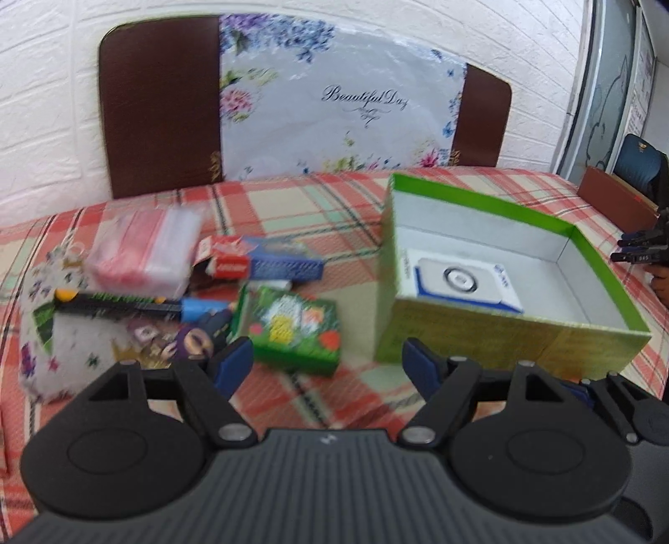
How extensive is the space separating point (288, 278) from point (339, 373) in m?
0.084

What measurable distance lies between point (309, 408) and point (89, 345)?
14.6 cm

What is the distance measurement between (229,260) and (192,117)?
26.3cm

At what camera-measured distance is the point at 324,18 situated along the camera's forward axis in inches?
13.99

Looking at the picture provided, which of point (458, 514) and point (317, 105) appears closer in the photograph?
point (458, 514)

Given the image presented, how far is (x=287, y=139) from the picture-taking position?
441mm

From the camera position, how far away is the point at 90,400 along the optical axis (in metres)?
0.060

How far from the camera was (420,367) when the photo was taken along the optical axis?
4.52 inches

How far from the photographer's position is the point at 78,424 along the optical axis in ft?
0.162

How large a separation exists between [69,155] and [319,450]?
48.3cm

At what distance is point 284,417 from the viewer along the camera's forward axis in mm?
171

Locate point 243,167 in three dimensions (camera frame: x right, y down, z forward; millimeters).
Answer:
(-122, -153, 439)

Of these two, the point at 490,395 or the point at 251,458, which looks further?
the point at 490,395

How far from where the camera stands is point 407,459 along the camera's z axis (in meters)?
0.051

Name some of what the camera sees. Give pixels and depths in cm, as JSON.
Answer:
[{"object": "plaid tablecloth", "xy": [326, 209], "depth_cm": 38.4}, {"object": "green box", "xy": [494, 330], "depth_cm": 18.1}, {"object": "small green carton", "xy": [294, 329], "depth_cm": 19.8}]

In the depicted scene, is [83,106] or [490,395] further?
[83,106]

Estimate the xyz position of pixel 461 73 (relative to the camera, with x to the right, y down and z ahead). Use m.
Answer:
(0.275, -0.396, 0.497)

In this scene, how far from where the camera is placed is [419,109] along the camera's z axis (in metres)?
0.509
